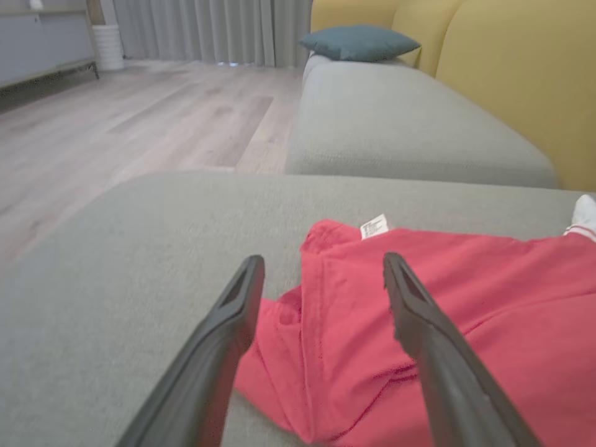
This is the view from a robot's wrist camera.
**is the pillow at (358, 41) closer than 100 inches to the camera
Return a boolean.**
True

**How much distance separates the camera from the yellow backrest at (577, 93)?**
22.8 inches.

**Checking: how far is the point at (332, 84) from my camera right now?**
38.1 inches.

